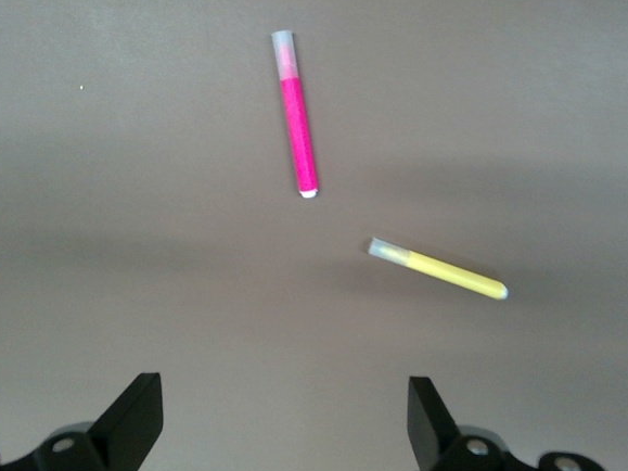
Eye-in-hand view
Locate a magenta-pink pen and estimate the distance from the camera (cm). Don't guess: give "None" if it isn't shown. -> [298, 113], 34.1 cm
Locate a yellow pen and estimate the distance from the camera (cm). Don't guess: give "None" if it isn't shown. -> [445, 270], 38.1 cm
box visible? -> no
